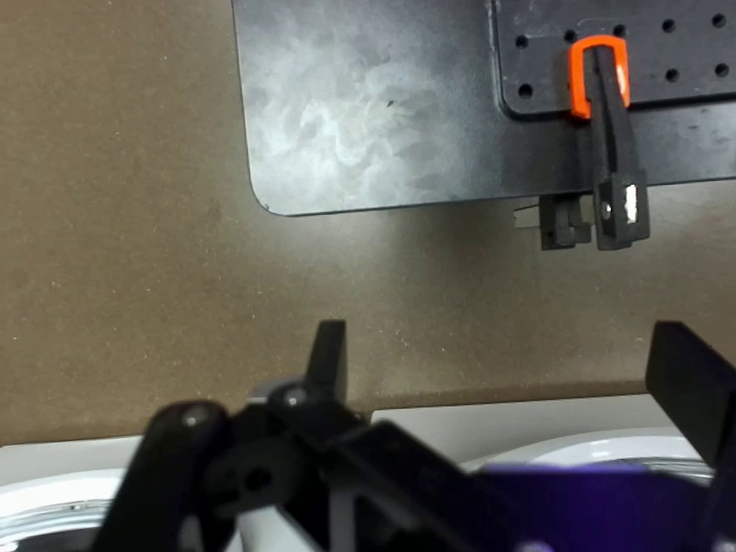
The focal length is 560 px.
How far is the black bench located at (369, 100) from where the picture was taken?
Answer:
approx. 12.4 inches
Camera distance of the orange-handled clamp located at (609, 115)?
Answer:
approx. 10.7 inches
Based on this photo, what's the distance between the black bench located at (369, 100) and the orange-handled clamp located at (609, 115)?
Answer:
approx. 5.0 inches
Relative to the camera, is the spot at (167, 53) nearer than the spot at (343, 161)? Reply YES or NO.
Answer:
NO
Depth-wise, which is further back, the spot at (363, 501) or the spot at (667, 257)?
Answer:
the spot at (667, 257)
